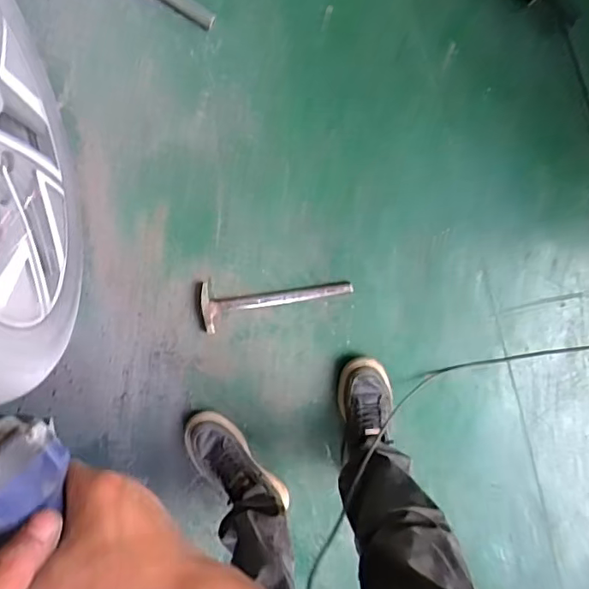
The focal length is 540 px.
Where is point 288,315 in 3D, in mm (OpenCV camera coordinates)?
(-11, 42, 1084)

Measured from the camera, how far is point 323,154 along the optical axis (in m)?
1.037

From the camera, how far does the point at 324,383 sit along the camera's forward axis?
1108 mm

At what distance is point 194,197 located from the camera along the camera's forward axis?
1036mm

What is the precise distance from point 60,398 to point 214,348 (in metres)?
0.311

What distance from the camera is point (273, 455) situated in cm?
111.7

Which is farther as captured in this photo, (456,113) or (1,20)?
(456,113)

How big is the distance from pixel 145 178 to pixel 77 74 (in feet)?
0.721

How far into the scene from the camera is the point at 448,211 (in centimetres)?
107.1

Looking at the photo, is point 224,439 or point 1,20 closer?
point 1,20

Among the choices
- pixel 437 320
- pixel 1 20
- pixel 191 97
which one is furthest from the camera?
pixel 437 320

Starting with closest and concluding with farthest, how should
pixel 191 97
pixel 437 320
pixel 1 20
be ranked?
pixel 1 20
pixel 191 97
pixel 437 320

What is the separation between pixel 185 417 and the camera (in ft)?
3.574

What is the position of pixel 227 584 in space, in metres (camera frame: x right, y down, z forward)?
(-0.037, 0.160, 0.297)

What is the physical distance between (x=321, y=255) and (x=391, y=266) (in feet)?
0.475

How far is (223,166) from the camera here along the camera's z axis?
1.030m

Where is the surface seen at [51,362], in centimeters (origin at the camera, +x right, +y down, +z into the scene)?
(-34.7, 9.7, 77.1)

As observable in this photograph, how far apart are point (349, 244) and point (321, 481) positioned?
1.611 feet

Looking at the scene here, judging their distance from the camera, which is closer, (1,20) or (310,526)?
(1,20)

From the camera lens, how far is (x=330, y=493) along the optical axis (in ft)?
3.637

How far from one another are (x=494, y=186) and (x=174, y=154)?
622mm

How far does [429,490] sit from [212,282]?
659 millimetres

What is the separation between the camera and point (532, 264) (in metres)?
1.090
